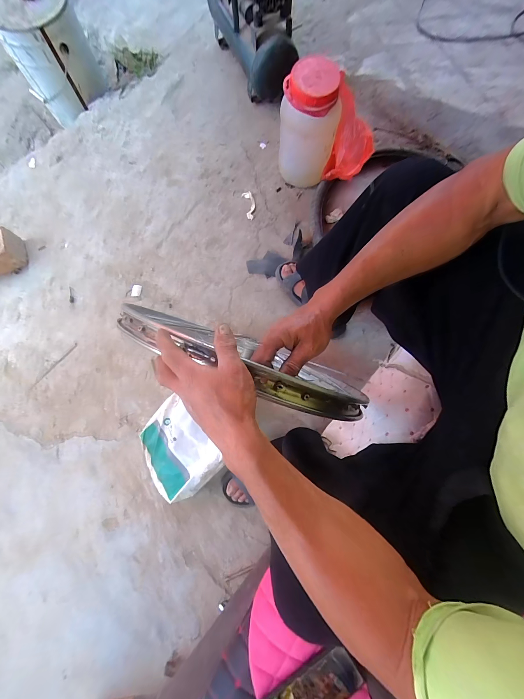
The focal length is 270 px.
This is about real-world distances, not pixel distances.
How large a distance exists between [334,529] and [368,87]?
4.461 feet

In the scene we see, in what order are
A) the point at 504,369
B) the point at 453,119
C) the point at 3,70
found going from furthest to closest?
the point at 3,70 → the point at 453,119 → the point at 504,369

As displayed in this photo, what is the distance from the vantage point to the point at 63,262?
2.967 feet

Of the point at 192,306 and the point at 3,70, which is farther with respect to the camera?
the point at 3,70

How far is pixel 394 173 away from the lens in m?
0.41

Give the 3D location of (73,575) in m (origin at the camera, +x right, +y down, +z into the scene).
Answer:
(-0.521, 0.622, 0.740)

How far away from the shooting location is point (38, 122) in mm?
1206

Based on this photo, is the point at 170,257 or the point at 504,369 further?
the point at 170,257

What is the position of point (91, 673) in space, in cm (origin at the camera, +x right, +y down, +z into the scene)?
(-45.0, 85.4, 70.8)

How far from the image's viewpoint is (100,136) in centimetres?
100.4

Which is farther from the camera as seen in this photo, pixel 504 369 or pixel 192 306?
pixel 192 306

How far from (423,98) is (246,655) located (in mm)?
1518

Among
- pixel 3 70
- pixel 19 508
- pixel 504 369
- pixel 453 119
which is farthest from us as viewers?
pixel 3 70

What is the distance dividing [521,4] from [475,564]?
1.67 m

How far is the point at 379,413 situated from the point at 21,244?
3.997ft

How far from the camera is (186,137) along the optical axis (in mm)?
986

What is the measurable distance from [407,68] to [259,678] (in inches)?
66.81

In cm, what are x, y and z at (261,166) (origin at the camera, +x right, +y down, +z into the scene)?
(-0.2, -65.3, 95.9)

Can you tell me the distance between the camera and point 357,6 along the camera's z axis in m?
1.09

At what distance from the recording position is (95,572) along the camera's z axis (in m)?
0.74

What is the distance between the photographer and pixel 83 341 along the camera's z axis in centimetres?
85.1

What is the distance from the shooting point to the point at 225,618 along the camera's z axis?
1.970ft

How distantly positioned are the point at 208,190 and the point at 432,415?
3.103 ft
